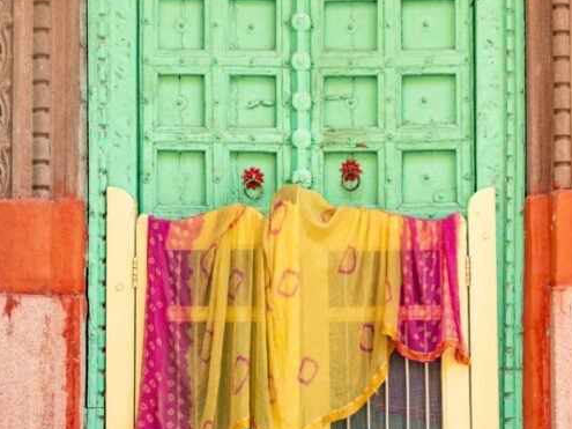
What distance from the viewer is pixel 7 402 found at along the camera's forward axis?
5014mm

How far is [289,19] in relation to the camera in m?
5.35

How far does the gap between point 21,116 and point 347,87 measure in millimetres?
1628

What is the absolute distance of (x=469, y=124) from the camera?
531 cm

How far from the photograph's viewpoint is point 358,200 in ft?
17.5

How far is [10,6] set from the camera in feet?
17.0

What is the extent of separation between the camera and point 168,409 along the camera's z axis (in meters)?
5.10

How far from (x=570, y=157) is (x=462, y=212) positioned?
589 mm

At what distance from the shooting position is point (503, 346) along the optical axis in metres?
5.21

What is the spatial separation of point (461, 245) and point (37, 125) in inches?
85.1

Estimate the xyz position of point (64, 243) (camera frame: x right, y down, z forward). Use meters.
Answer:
(-1.08, 0.14, 5.14)

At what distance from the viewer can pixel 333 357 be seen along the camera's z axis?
510 centimetres

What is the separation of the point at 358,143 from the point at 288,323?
1.00 meters

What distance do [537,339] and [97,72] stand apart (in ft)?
8.35

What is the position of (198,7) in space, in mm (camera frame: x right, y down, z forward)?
(-450, -1060, 5397)

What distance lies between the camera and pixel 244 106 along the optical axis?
5372 mm

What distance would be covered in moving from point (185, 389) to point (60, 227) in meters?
0.99

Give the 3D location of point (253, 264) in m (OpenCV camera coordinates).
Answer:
(-0.16, 0.24, 5.12)
